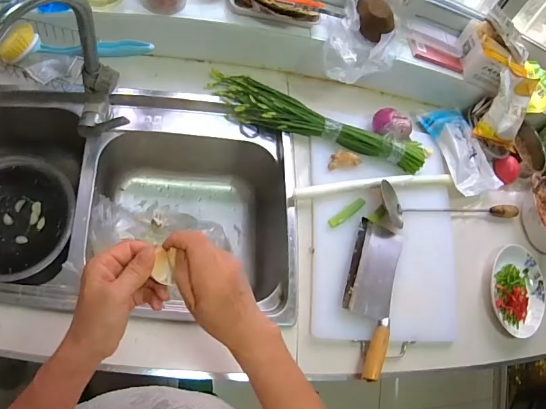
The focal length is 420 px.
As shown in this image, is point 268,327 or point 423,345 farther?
point 423,345

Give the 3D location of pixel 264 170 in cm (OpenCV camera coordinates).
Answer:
(-1.5, -6.4, 79.4)

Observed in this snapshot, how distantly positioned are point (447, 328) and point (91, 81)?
0.78 m

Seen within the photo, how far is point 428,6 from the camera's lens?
0.84 meters

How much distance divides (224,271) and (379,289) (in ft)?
1.34

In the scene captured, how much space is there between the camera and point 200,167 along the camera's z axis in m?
0.84

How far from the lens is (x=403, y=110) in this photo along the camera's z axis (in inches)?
36.85

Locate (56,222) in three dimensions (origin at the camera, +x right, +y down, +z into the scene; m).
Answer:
(-0.439, 0.034, 0.766)

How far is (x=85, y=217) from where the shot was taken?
642 millimetres

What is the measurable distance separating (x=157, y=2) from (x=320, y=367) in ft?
2.27

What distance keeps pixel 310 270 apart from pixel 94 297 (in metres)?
0.43

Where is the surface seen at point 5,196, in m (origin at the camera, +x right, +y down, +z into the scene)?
(-0.556, -0.022, 0.744)

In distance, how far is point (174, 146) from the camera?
81.7cm

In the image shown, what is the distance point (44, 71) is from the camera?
0.54 meters

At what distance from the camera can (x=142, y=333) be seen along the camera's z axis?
570mm

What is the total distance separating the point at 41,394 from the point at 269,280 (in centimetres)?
52.4

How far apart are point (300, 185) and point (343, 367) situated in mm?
331

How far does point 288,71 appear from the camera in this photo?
849 millimetres

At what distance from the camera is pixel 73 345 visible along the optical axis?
0.31 m
